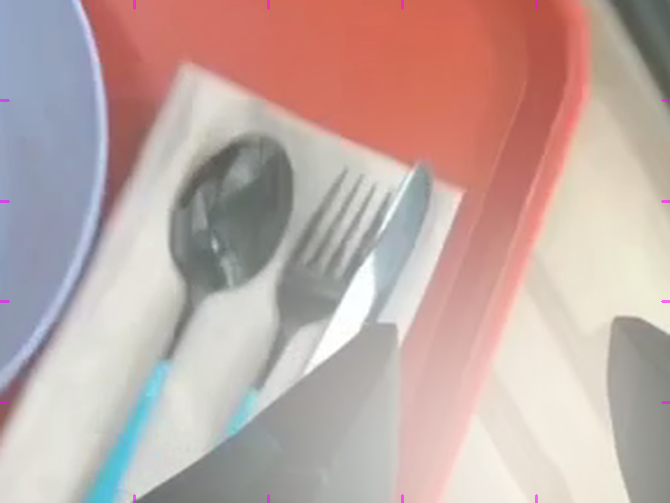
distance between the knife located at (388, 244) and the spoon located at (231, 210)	6.2 cm
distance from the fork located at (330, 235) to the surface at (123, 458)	10.9 cm
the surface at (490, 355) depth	28.5 cm
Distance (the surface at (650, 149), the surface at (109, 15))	22.9 cm
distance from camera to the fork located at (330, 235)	29.3 cm
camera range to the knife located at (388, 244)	29.5 cm
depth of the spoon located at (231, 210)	28.2 cm
